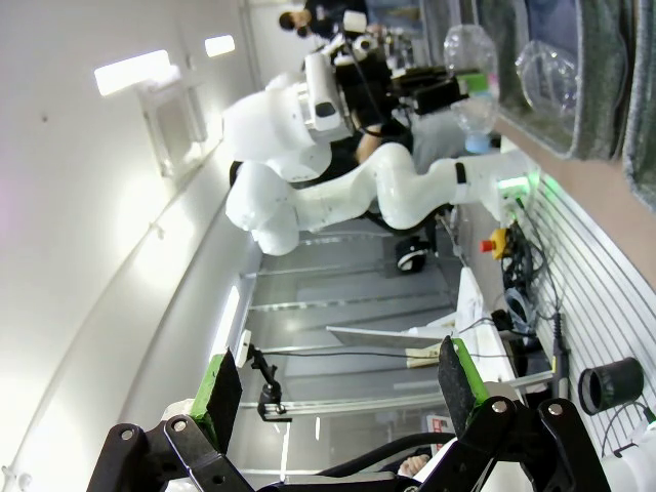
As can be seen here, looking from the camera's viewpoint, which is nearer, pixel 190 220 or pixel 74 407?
pixel 74 407

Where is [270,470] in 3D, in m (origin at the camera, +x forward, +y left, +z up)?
(2.855, 0.474, -1.857)

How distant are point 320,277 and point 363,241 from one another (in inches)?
29.91

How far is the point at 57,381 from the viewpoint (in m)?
1.515

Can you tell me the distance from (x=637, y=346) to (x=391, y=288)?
12.714 feet

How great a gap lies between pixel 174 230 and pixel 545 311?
266.3 centimetres

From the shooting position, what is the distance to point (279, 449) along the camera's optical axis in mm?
2992

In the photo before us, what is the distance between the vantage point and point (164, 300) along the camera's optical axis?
2577 millimetres

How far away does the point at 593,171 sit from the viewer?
384 mm

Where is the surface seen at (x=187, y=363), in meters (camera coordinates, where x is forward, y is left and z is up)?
(2.751, 1.089, -0.849)

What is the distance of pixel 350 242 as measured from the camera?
4.809 m

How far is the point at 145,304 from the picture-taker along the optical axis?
2354 mm

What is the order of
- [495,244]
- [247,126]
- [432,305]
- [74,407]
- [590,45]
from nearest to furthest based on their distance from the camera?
[590,45]
[247,126]
[495,244]
[74,407]
[432,305]

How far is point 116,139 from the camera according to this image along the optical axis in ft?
6.946

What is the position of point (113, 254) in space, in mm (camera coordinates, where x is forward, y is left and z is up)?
(2064, 1305, 7)

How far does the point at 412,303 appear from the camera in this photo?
4.148 m

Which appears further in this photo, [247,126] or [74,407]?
[74,407]

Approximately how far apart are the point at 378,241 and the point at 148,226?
304.6cm

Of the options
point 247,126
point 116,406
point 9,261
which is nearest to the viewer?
point 247,126

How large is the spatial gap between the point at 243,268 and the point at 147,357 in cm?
190.2

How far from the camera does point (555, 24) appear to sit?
14.67 inches

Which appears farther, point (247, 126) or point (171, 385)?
point (171, 385)

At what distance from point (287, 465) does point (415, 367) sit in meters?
1.633
